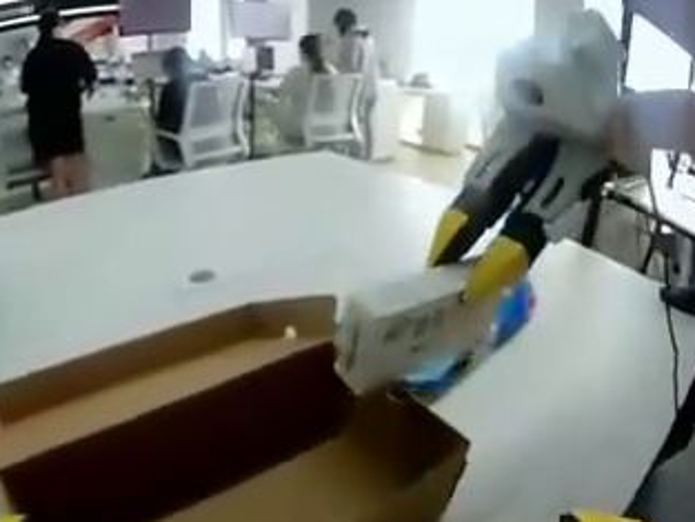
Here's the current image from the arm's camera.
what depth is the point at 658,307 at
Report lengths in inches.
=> 27.2 inches
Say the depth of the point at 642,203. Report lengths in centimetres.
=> 90.6 centimetres
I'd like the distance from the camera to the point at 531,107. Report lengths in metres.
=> 0.271 metres
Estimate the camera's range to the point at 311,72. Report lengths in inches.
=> 124.2 inches
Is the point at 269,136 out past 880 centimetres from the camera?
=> no
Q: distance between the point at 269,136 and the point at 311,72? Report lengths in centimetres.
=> 66.9 centimetres
